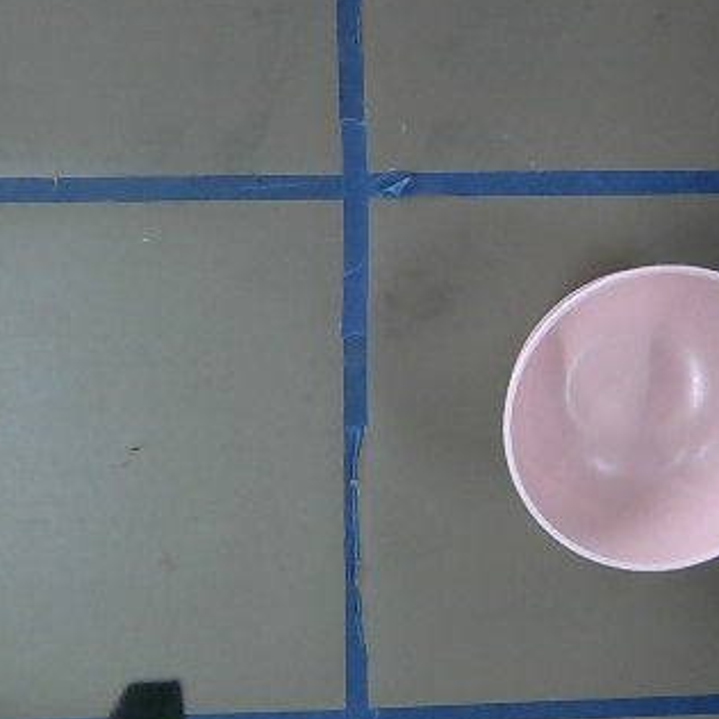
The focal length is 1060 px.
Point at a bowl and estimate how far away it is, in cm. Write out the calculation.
Pixel: (660, 390)
Edge pixels: (659, 267), (659, 569)
Size in pixels = 569 − 267 = 302 px
Actual size ≈ 11.7 cm
Distance from the camera = focal length × actual size / size in pixels = 1060 × 11.7 / 302 = 41.1 cm
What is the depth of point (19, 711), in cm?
46.1
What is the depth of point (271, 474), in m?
0.446
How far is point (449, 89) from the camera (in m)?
0.418
